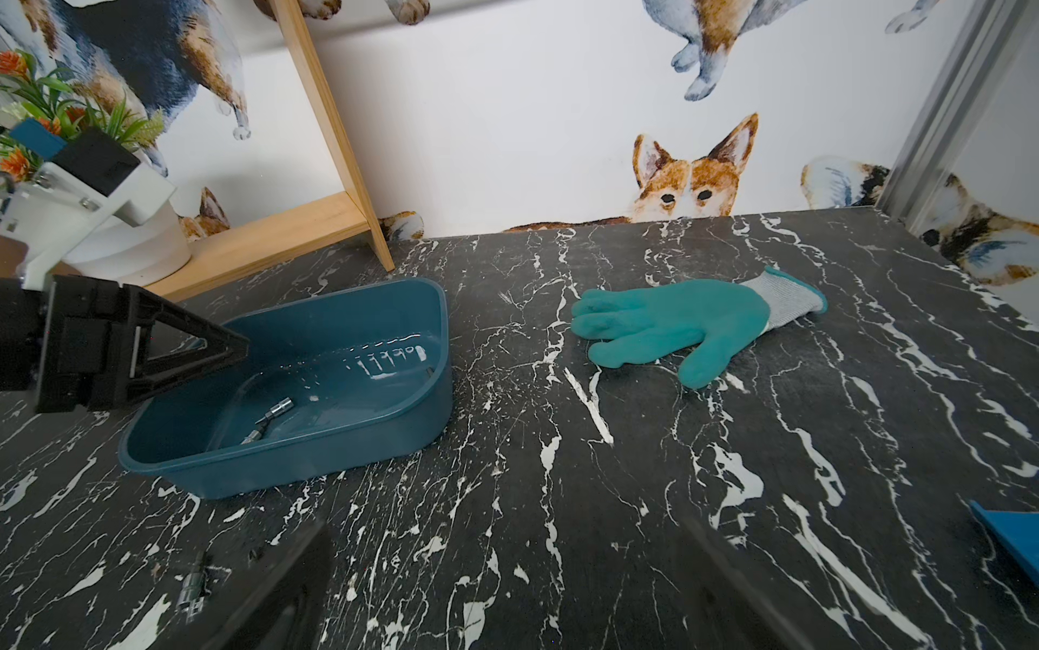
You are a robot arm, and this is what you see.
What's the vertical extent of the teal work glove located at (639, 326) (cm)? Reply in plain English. In this pose, the height of the teal work glove located at (639, 326) is 2.6 cm.
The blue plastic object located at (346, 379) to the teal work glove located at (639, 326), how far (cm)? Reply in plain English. Going straight from the blue plastic object located at (346, 379) to the teal work glove located at (639, 326) covers 29.3 cm.
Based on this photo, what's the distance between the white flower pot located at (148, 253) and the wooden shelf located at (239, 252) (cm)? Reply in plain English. Measured in 3D, the distance from the white flower pot located at (148, 253) to the wooden shelf located at (239, 252) is 8.8 cm.
